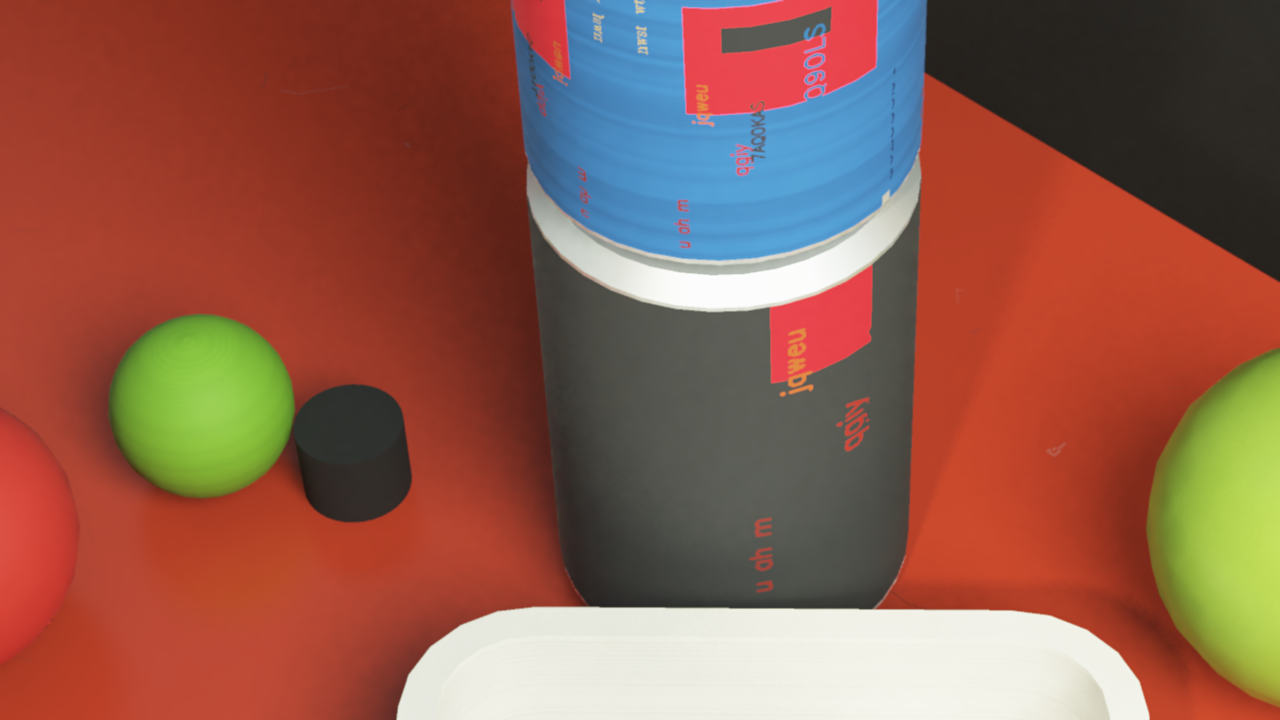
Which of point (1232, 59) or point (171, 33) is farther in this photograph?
point (1232, 59)

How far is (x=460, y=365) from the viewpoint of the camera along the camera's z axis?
65.9cm

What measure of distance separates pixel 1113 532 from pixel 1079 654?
72 millimetres

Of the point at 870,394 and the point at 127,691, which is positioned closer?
the point at 870,394

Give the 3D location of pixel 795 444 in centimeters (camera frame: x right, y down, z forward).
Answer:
(2.9, 1.6, 54.5)

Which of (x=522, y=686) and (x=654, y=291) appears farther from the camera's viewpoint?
(x=522, y=686)

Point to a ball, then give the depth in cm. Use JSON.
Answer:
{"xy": [201, 406], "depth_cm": 60.5}

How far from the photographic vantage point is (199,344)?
61.0cm

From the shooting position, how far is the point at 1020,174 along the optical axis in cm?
69.6

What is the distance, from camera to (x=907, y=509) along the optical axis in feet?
1.961

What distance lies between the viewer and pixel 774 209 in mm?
505

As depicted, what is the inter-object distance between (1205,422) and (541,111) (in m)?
0.146

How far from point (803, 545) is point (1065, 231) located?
0.490ft

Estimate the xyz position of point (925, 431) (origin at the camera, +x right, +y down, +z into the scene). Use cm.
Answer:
(6.3, 1.6, 63.8)

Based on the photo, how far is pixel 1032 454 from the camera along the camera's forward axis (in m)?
0.632

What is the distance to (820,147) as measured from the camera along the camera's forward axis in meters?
0.499

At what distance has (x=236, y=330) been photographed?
618mm

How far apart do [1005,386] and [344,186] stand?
0.560ft
